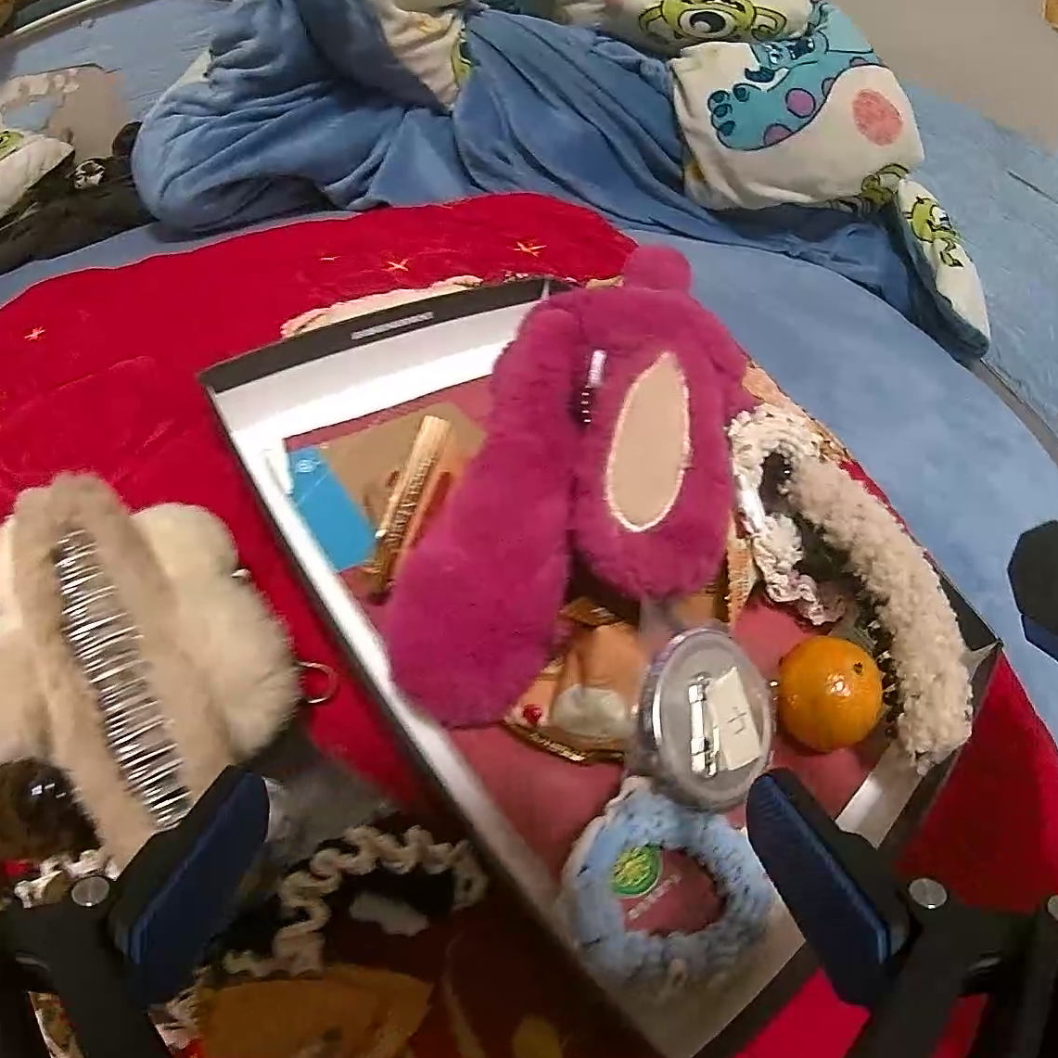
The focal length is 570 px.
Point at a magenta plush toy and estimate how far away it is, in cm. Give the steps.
Position in the image: (616, 389)
Edges: (479, 450), (719, 562)
Apparent size = sqrt((719 - 479)^2 + (562 - 450)^2) = 265 px
Real size ≈ 8.1 cm
Distance from the camera = focal length * real size / apparent size = 570 * 8.1 / 265 = 17.4 cm
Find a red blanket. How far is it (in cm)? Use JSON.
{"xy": [80, 373], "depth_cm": 29.0}
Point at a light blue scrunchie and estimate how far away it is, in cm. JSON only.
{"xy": [646, 817], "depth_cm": 14.4}
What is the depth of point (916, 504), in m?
0.294
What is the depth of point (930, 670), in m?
0.147
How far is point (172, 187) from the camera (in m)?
0.412
